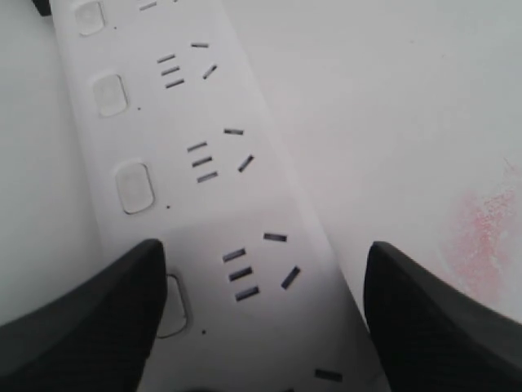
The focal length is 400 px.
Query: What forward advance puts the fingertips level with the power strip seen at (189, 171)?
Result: approx. 2.8cm
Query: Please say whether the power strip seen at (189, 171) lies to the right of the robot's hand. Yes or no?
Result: no
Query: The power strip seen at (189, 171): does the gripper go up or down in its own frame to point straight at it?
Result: up
